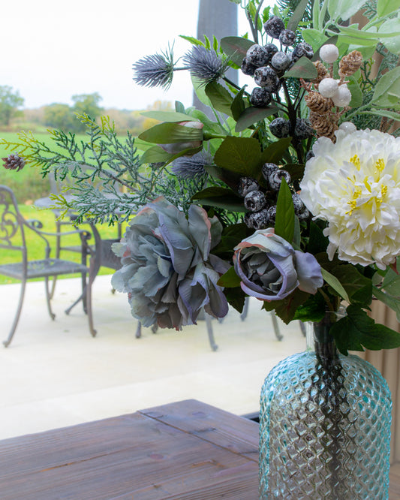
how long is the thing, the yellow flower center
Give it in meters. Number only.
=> 0.060
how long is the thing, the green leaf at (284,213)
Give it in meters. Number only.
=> 0.061
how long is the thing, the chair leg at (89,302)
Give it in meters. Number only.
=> 0.394
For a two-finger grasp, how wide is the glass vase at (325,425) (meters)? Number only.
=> 0.158
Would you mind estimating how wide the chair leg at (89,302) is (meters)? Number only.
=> 0.024
